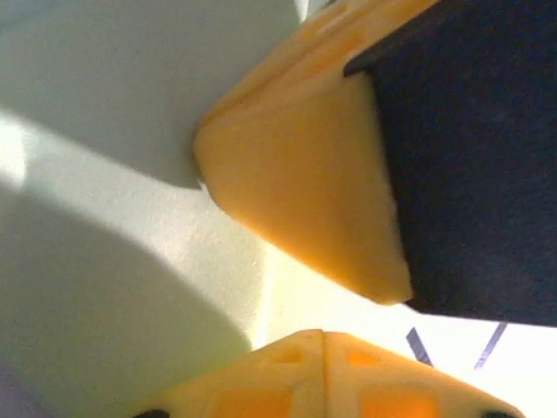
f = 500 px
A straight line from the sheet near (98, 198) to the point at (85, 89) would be 0.7 inches long.
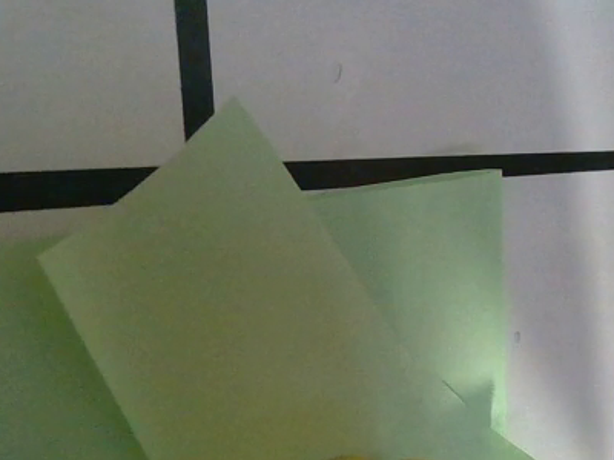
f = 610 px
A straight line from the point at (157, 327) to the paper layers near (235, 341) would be 0.4 inches long.
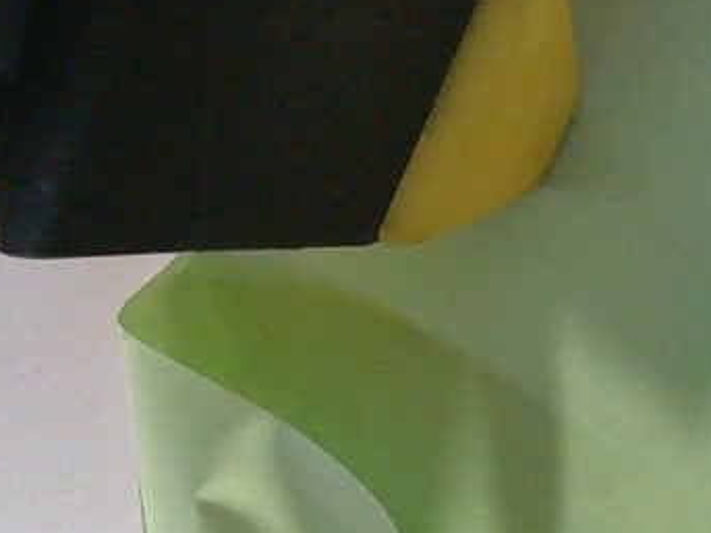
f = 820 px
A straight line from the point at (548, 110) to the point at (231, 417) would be 2.4 inches long.
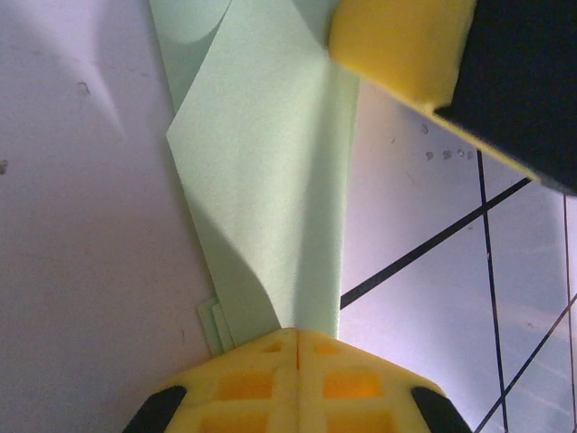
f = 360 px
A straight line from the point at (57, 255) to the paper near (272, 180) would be 1.9 inches long.
